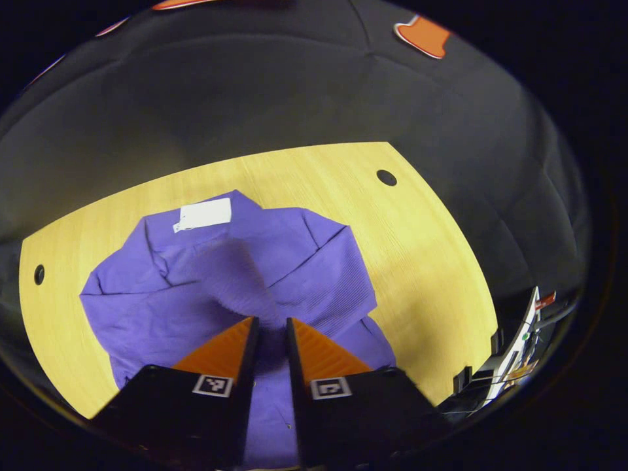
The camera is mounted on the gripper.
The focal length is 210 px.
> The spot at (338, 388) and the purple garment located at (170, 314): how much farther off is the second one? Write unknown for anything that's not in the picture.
My estimate is 7 inches.
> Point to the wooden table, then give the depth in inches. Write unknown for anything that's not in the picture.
(418, 261), 16 inches
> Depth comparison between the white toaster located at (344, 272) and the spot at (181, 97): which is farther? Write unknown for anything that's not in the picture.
unknown
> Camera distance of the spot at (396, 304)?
Approximately 13 inches.
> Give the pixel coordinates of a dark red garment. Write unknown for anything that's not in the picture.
unknown
